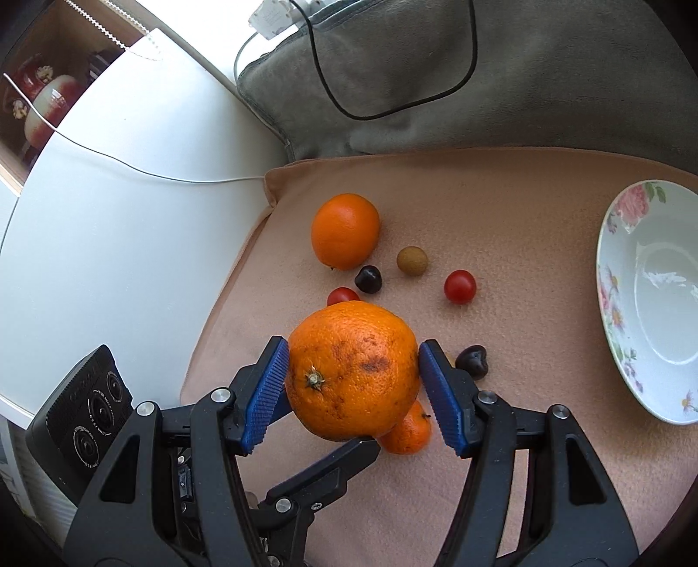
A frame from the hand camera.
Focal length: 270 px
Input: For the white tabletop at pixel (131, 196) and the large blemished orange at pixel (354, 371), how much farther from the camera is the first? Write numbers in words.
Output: Fifteen centimetres
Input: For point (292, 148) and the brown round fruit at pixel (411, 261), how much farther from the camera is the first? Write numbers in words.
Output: Seventeen centimetres
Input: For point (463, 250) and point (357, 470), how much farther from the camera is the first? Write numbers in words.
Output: Twelve centimetres
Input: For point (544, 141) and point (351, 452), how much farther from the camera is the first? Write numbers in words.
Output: Eight centimetres
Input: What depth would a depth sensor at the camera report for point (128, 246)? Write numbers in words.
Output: Twenty-seven centimetres
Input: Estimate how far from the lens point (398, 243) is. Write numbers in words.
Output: Twenty-six centimetres
